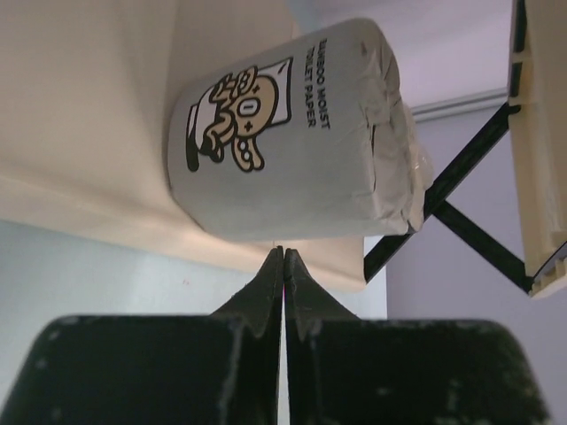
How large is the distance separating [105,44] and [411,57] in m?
0.531

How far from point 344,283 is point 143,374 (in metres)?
0.377

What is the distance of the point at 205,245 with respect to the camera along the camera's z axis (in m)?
0.208

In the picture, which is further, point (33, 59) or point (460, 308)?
point (460, 308)

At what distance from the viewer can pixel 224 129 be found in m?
0.172

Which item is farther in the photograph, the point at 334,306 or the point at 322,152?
the point at 322,152

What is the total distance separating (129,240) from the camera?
17.0 centimetres

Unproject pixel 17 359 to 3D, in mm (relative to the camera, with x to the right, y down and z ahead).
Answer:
(-112, 63, 143)

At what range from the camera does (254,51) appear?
27.4 cm

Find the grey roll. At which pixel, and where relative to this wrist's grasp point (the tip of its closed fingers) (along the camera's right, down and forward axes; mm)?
(283, 132), offset (2, -53, 6)

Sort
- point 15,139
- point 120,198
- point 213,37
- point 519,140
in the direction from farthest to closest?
point 519,140 > point 213,37 > point 120,198 > point 15,139

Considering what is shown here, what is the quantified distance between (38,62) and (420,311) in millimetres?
697

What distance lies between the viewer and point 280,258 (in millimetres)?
129

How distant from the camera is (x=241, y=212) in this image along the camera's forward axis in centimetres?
17.6

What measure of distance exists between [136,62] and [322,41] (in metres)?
0.095

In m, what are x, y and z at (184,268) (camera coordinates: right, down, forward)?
(-0.066, 0.038, 0.226)

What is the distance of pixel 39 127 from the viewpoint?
0.134 m

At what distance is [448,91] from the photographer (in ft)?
2.163
